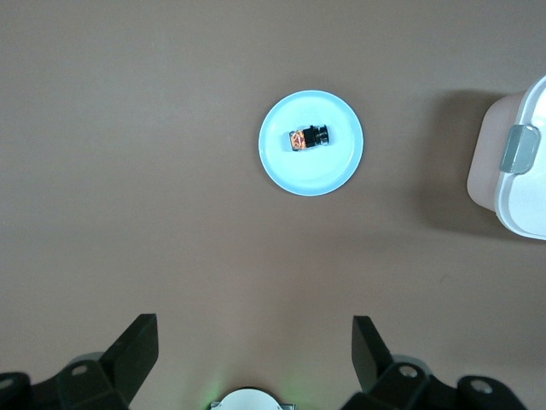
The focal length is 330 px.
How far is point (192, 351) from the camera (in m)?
0.704
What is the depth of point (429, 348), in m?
0.682
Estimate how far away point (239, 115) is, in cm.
60.3
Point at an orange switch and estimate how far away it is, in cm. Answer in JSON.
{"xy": [308, 137], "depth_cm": 57.7}
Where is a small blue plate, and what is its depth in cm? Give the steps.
Location: (318, 177)
Edge pixels: (310, 90), (310, 196)
Size in the image = 196 - 90 = 106 px
Physical size ≈ 18.6 cm
Depth = focal length × physical size / size in the image = 330 × 18.6 / 106 = 57.9 cm
